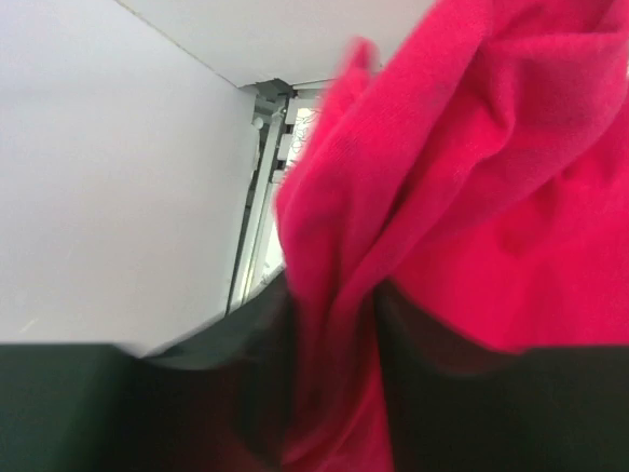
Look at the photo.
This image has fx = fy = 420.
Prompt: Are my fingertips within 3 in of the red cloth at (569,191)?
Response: No

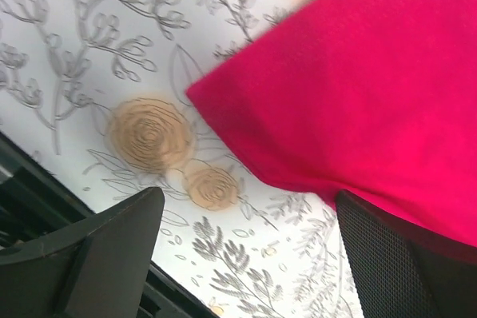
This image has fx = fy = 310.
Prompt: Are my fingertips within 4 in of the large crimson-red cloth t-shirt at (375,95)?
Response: Yes

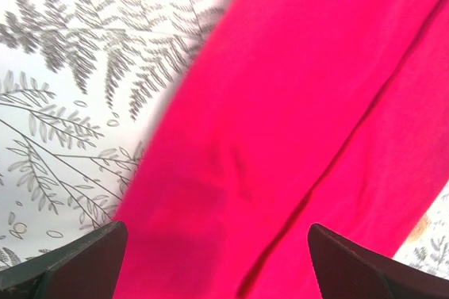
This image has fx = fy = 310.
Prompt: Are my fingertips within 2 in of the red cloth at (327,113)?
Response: No

